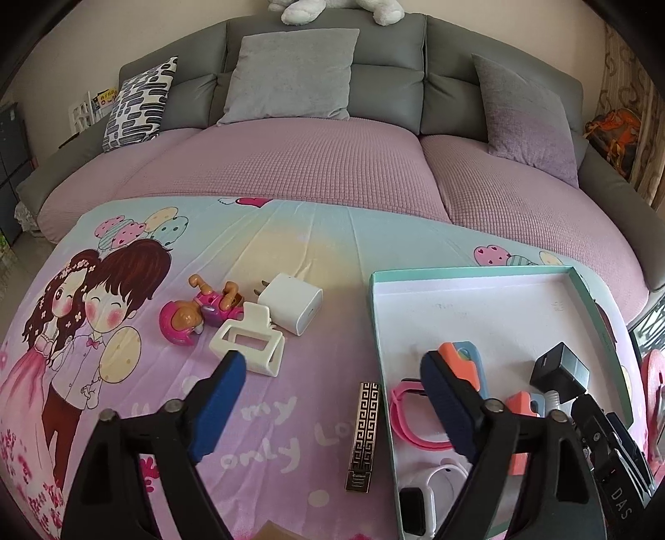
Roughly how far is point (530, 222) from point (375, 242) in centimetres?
32.9

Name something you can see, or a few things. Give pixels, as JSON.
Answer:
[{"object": "tray", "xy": [376, 315]}, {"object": "pink band", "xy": [405, 408]}]

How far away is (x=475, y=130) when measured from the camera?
610 millimetres

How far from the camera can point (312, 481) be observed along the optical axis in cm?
13.9

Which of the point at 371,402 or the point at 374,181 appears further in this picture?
the point at 374,181

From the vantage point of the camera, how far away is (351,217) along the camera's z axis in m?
0.312

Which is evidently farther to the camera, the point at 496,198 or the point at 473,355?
the point at 496,198

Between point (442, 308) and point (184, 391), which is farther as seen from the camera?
point (442, 308)

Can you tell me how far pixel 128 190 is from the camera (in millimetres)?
416

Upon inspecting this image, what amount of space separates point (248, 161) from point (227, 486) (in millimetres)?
491

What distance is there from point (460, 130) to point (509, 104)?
0.673 ft

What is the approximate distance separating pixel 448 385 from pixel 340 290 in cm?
16.3

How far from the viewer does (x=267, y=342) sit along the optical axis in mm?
178

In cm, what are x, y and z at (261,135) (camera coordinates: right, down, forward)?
(-16.6, -35.9, 51.5)

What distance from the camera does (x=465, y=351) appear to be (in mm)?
177

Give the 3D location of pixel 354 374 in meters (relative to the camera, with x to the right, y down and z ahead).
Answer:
(0.018, 0.069, 0.191)

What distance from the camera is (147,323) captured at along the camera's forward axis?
20.7 cm

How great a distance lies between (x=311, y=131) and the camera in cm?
52.6
